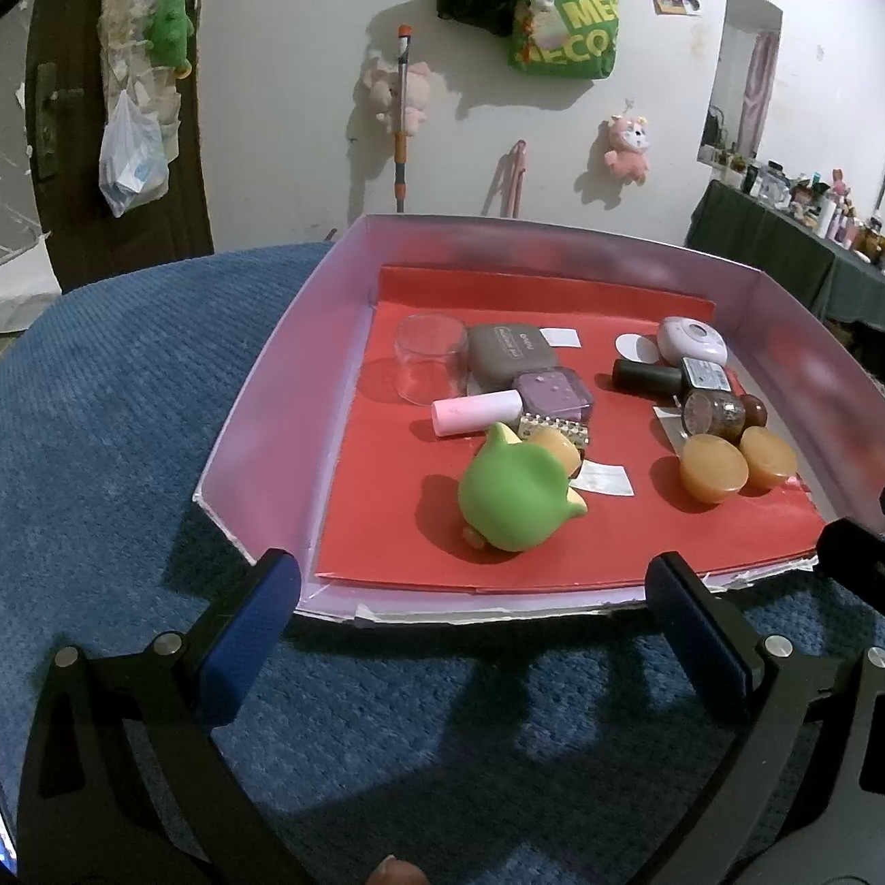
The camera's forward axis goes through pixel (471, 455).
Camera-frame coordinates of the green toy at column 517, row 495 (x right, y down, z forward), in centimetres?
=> (1.6, 2.0, 13.8)
